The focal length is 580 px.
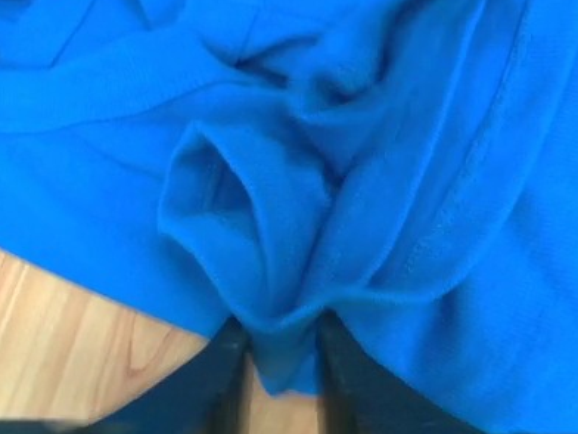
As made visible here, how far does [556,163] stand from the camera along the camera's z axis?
0.168 meters

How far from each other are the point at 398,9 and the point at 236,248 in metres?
0.096

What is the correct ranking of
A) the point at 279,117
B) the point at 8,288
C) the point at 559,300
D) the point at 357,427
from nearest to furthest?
the point at 357,427 < the point at 559,300 < the point at 279,117 < the point at 8,288

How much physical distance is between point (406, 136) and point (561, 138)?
0.148 ft

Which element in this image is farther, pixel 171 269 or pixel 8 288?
pixel 8 288

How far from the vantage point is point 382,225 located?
16.5cm

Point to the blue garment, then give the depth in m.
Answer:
(395, 114), 0.178 m

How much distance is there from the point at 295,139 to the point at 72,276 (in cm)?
9.7

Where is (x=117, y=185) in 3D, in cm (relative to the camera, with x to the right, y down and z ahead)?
(-6.0, -1.1, 20.3)

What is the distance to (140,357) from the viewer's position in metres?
0.207

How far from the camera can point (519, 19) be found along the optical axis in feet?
0.562

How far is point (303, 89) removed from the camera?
0.191 metres

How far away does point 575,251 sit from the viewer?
0.161 metres

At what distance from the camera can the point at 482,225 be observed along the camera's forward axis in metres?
0.160

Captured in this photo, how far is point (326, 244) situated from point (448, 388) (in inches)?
2.12

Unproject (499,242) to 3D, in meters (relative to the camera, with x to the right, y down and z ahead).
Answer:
(0.061, 0.008, 0.165)

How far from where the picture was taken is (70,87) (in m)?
0.202

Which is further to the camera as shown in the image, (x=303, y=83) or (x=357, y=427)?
(x=303, y=83)
